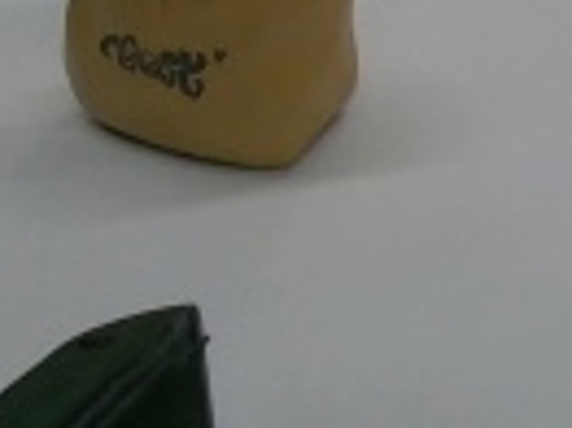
Operator: Is the surface at (198, 264) located more distant from the camera compared to the surface at (434, 421)?
A. No
B. Yes
Robot: B.
Operator: Distance of the surface at (303, 72) from the lens?
A. 7.6 centimeters
B. 14.8 centimeters
C. 28.8 centimeters
D. 56.3 centimeters
Robot: C.
Operator: Need to know if the surface at (412, 421) is further from the camera than the surface at (360, 133).
A. No
B. Yes
Robot: A.
